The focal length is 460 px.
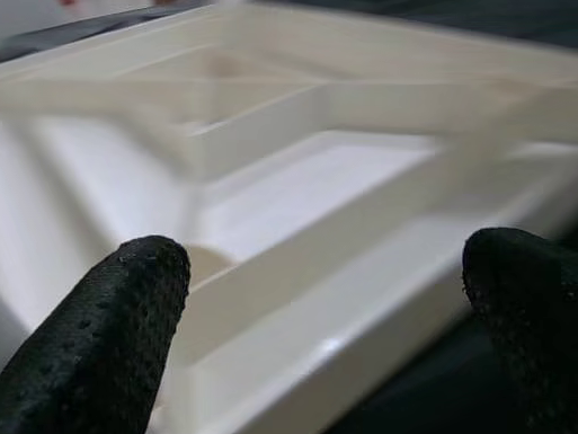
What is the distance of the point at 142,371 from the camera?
0.244 ft

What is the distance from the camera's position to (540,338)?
75 mm

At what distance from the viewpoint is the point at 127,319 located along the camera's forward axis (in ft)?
0.23

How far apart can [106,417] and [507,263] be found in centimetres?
7.1

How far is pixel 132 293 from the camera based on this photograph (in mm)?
75

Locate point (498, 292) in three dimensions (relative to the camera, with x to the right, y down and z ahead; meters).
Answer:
(0.040, 0.015, 0.088)

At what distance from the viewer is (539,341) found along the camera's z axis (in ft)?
0.25

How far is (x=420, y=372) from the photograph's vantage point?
0.16 meters

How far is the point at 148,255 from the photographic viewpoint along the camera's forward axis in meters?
0.09

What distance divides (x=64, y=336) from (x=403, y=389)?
0.418 feet

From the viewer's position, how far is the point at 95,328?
0.212 ft

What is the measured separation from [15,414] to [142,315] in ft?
0.08

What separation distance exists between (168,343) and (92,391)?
0.03 meters

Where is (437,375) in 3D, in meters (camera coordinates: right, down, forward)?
(0.052, 0.056, 0.161)

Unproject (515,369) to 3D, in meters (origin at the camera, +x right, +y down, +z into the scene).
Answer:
(0.041, 0.028, 0.084)

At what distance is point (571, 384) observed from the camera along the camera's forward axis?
0.07m
